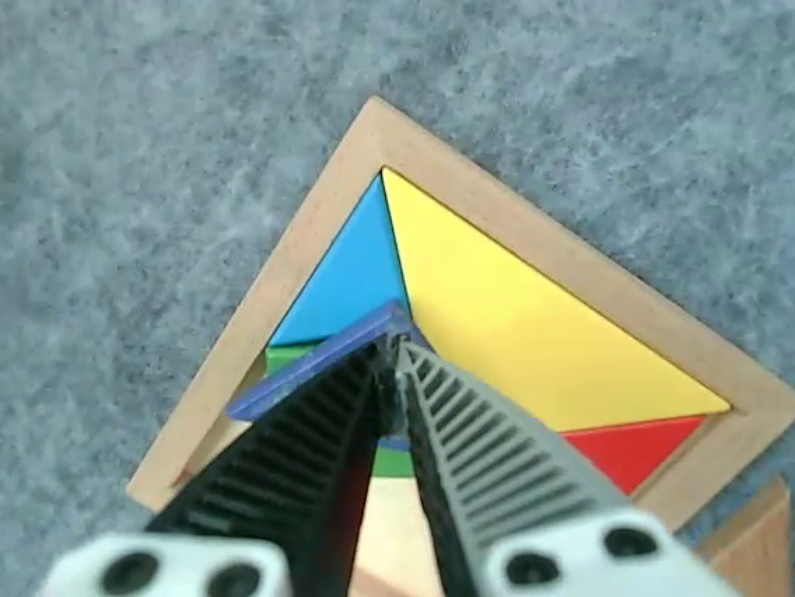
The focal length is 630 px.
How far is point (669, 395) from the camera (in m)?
0.145
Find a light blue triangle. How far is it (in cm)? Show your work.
Position in the image: (350, 276)
Opposite edges: (321, 258), (391, 303)
Apparent size = √((391 − 321)² + (303 − 258)²) = 83 px
Physical size ≈ 1.8 cm
Distance = focal length × physical size ÷ apparent size = 630 × 1.8 ÷ 83 = 13.7 cm
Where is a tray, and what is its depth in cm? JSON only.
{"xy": [335, 177], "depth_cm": 13.3}
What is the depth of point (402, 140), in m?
0.130
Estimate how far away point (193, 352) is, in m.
0.159
